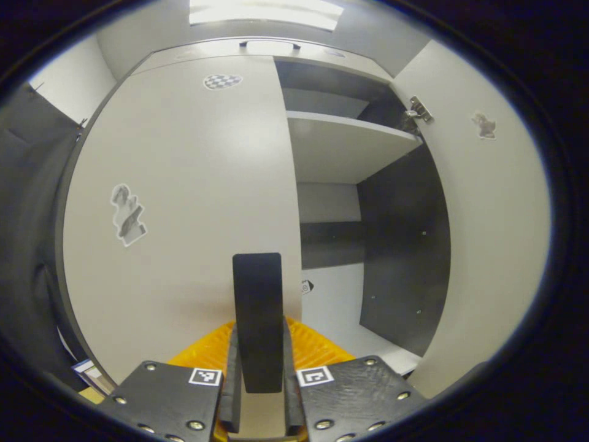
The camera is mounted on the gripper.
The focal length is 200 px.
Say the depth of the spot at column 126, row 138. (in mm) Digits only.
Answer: 139
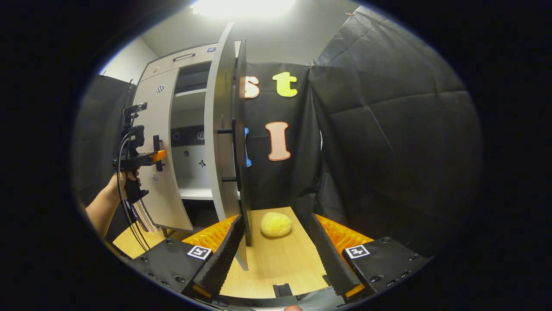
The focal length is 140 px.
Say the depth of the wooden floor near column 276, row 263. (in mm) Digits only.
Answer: 416
